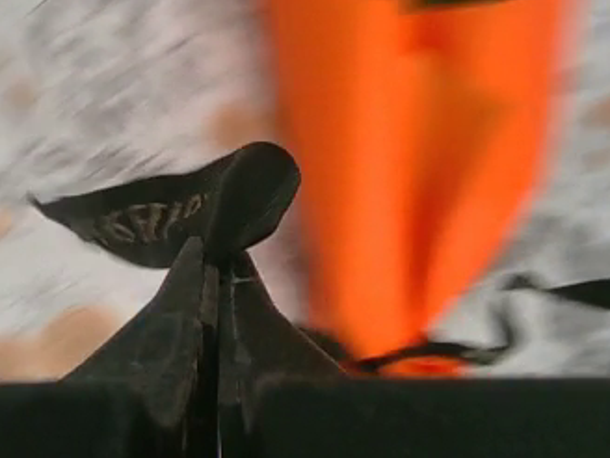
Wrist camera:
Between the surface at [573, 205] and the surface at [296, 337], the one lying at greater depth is the surface at [573, 205].
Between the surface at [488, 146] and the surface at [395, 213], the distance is 6.3 cm.
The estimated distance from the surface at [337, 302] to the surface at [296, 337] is 31.3 cm.
